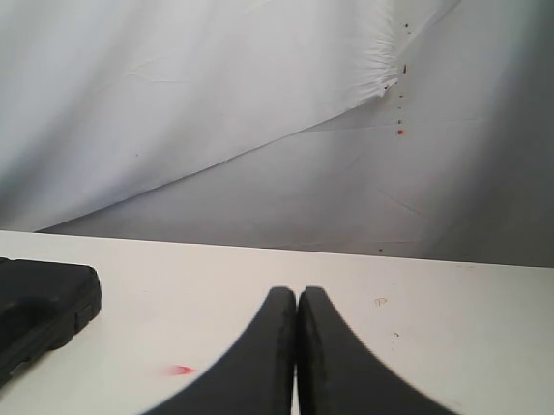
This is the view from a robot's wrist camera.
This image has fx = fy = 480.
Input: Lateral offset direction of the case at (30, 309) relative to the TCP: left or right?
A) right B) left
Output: B
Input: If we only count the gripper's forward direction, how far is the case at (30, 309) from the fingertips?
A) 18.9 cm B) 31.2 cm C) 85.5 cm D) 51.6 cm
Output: B
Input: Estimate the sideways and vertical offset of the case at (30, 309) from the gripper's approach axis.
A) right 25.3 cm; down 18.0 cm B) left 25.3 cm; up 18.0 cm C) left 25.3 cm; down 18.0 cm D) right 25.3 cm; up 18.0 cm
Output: C
